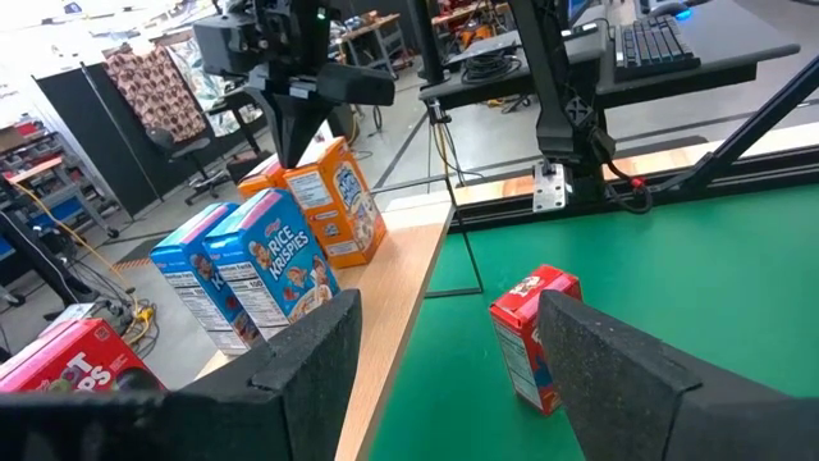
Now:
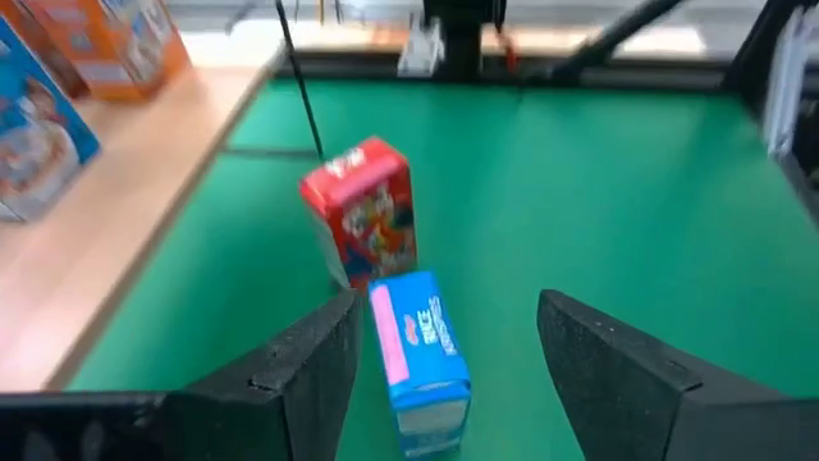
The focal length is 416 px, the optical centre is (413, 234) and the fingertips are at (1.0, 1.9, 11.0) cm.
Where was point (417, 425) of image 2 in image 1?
out of view
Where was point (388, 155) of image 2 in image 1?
[559, 275]
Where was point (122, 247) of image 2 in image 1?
[380, 367]
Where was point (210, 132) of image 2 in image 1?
[419, 277]
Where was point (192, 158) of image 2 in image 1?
[411, 297]
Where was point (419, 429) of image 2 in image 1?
out of view
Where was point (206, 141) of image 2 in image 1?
[418, 283]
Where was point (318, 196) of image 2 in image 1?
[509, 314]
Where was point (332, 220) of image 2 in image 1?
[523, 332]
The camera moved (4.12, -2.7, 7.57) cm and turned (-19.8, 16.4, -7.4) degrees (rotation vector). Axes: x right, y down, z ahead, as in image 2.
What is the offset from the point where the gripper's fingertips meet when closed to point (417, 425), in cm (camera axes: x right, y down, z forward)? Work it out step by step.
Match in image 1: out of view, so can't triangulate
Depth ≈ 22.0 cm
Right of the camera = (x - centre x) * depth / focal length = (417 - 413) * 22.0 / 416 = 0.2 cm
Down from the camera = (y - centre y) * depth / focal length = (425 - 234) * 22.0 / 416 = 10.1 cm
From the fingertips = (right, down, depth) - fingertips = (0.2, 10.1, 22.0) - (1.0, 1.9, 11.0) = (-0.8, 8.2, 11.0) cm
If I closed now, would that point be between the fingertips? no
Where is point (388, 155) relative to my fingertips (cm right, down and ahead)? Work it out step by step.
Match in image 1: (559, 275)
Lens distortion: small
With the camera's turn undone = (559, 275) rotated by (19.8, -16.4, 7.4) degrees = (438, 141)
Shift in x = 438 - 388 = 50 px
Pixels from centre = 438 - 413 = 25 px
Depth = (focal length * move right - pixels from centre * move ahead) / shift = (416 * 4.12 - 25 * 7.57) / 50 = (1713.92 - 189.25) / 50 = 1524.67 / 50 = 30.5 cm
Right of the camera = (x - centre x) * depth / focal length = (388 - 413) * 30.5 / 416 = -1.8 cm
Down from the camera = (y - centre y) * depth / focal length = (155 - 234) * 30.5 / 416 = -5.8 cm
From the fingertips = (right, down, depth) - fingertips = (-1.8, -5.8, 30.5) - (1.0, 1.9, 11.0) = (-2.8, -7.7, 19.5) cm
If I closed now, would that point be between the fingertips? no
